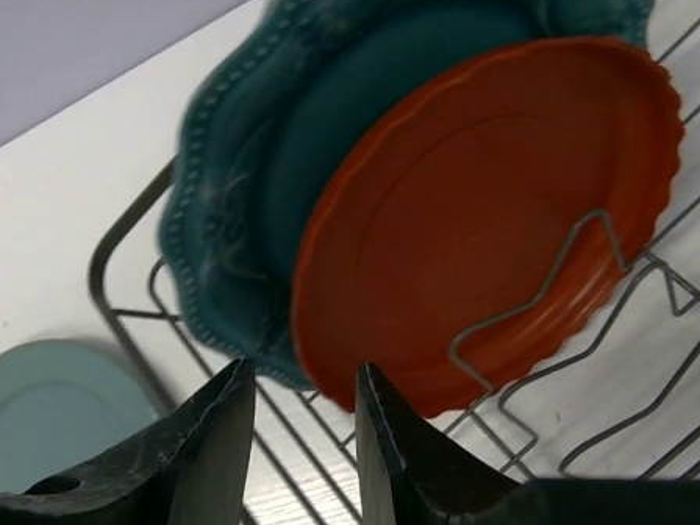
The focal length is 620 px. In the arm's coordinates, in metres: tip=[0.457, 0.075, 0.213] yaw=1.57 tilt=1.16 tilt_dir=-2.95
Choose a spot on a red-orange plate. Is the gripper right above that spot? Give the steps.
Red-orange plate: at (485, 225)
Spot straight below the gripper: (462, 418)
Error right in the picture ≈ 0.031 m
Error up in the picture ≈ 0.070 m
Picture right, in the arm's axes = (cos(yaw), sin(yaw)) = (cos(1.57), sin(1.57)) = (0.001, 1.000)
Picture up, in the arm's axes = (-sin(yaw), cos(yaw)) = (-1.000, 0.001)
Move = error right × picture right + error up × picture up = 0.031 × (0.001, 1.000) + 0.070 × (-1.000, 0.001) = (-0.070, 0.031) m
New position = tip + move = (0.457, 0.075) + (-0.070, 0.031) = (0.387, 0.106) m
Distance to move = √((-0.070)² + 0.031²) = 0.077 m
Lined up (within 0.02 m)? 0.077 ≥ 0.02, so no
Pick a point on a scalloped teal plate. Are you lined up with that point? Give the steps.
Scalloped teal plate: at (235, 194)
Spot straight below the gripper: (462, 418)
Error right in the picture ≈ -0.036 m
Error up in the picture ≈ 0.064 m
Picture right, in the arm's axes = (cos(yaw), sin(yaw)) = (cos(1.57), sin(1.57)) = (0.001, 1.000)
Picture up, in the arm's axes = (-sin(yaw), cos(yaw)) = (-1.000, 0.001)
Move = error right × picture right + error up × picture up = -0.036 × (0.001, 1.000) + 0.064 × (-1.000, 0.001) = (-0.064, -0.036) m
New position = tip + move = (0.457, 0.075) + (-0.064, -0.036) = (0.393, 0.039) m
Distance to move = √((-0.064)² + (-0.036)²) = 0.073 m
Lined up (within 0.02 m)? 0.073 ≥ 0.02, so no
